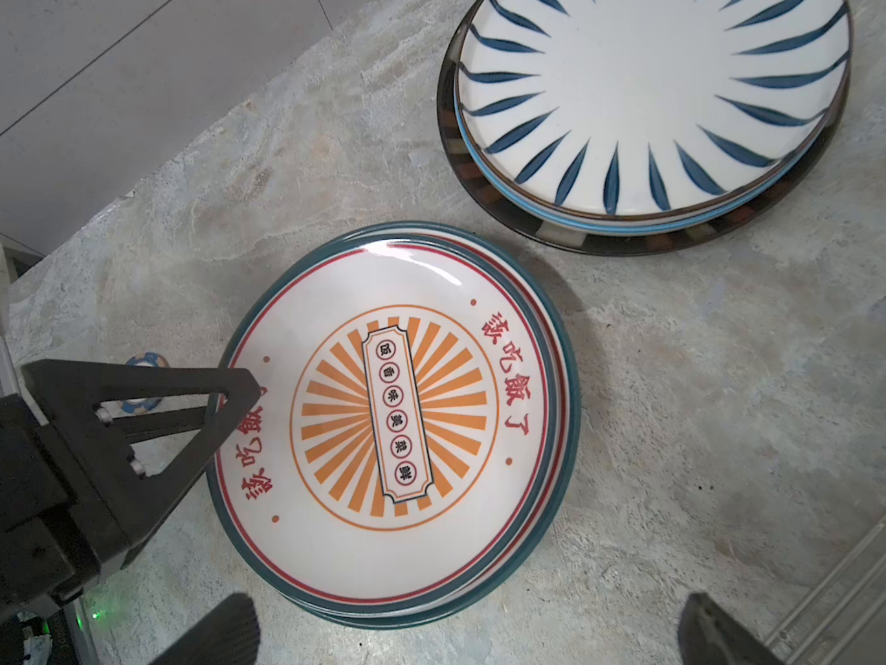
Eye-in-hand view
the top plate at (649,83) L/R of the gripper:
right
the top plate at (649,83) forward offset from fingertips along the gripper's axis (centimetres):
22.9
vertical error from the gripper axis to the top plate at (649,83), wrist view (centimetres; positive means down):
-11.1
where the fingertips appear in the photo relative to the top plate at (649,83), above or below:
below
